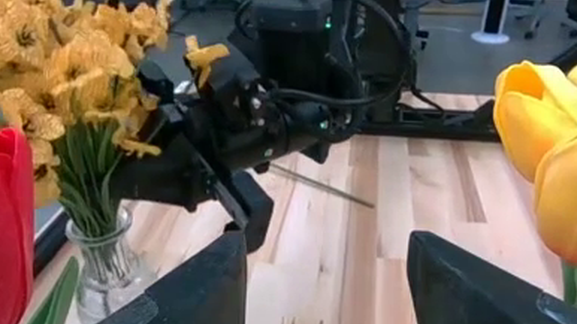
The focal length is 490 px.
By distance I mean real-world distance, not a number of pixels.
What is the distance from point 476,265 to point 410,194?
0.57 meters

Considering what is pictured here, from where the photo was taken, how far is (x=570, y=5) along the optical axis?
4209 millimetres

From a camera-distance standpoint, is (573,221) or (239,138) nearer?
(573,221)

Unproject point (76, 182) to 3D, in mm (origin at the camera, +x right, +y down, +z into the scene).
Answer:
(-139, 14, 315)

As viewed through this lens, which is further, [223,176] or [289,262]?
[289,262]

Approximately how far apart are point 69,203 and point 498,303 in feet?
1.04

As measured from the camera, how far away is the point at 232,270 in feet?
0.28

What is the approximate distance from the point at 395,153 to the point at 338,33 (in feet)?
1.28

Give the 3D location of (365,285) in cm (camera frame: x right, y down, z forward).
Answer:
(8.0, 12.9, 50.1)

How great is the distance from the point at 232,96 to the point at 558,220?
24.3 centimetres

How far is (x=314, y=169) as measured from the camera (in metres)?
0.70

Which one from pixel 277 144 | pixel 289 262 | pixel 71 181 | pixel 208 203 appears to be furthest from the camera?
pixel 208 203

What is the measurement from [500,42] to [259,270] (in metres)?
3.85

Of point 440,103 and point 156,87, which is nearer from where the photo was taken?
point 156,87

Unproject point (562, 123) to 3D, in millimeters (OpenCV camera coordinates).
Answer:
(75, -11, 132)

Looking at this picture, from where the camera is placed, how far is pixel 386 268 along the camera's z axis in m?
0.52

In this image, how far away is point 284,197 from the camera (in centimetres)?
63.9

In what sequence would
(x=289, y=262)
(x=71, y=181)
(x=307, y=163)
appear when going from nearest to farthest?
1. (x=71, y=181)
2. (x=289, y=262)
3. (x=307, y=163)

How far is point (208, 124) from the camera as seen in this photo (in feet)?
1.11

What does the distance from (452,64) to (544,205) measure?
11.567 ft

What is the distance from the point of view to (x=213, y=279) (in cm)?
7.9

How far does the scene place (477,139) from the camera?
768mm

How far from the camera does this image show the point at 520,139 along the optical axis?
0.14 m
